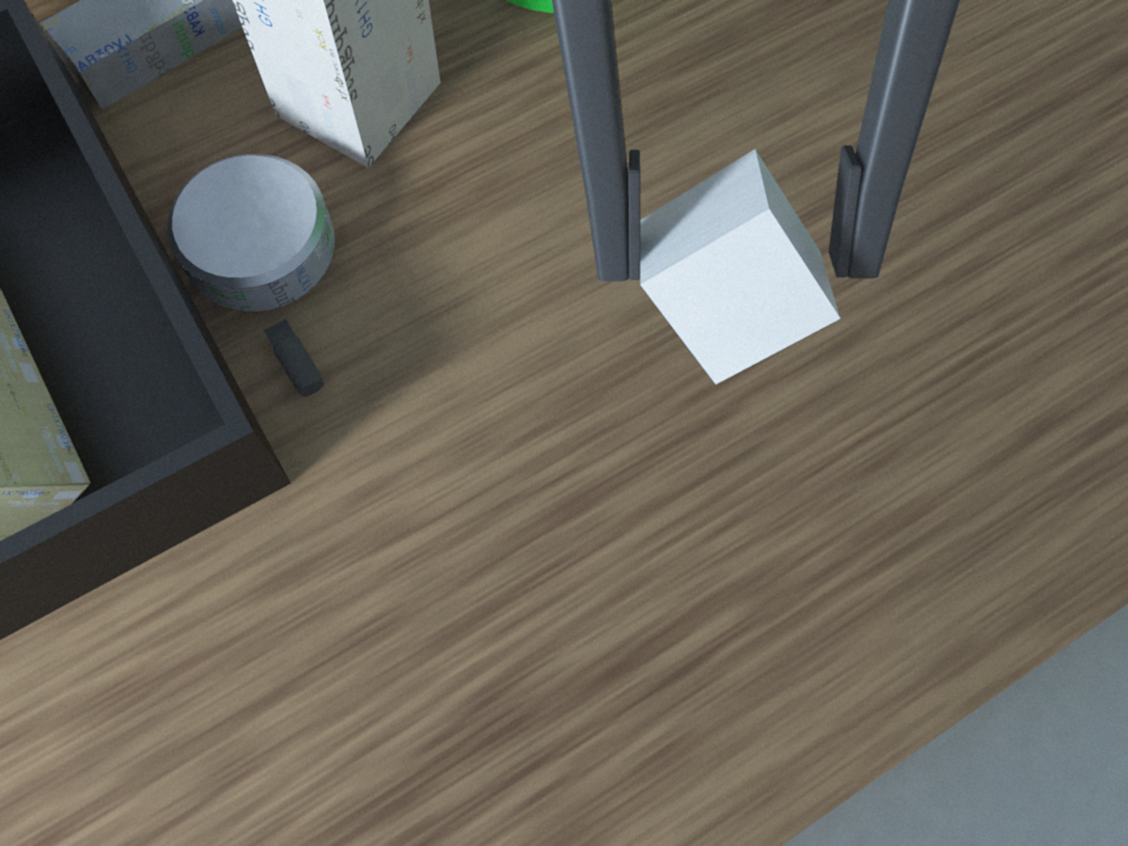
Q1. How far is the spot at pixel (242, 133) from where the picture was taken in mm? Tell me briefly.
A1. 624 millimetres or so.

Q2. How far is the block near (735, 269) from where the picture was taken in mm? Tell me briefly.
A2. 205 millimetres or so.

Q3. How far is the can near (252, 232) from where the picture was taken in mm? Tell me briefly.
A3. 558 millimetres or so.

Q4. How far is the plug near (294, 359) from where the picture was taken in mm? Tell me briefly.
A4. 555 millimetres or so.

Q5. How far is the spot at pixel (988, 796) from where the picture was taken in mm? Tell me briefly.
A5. 311 millimetres or so.

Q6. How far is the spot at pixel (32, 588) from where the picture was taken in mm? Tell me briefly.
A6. 484 millimetres or so.

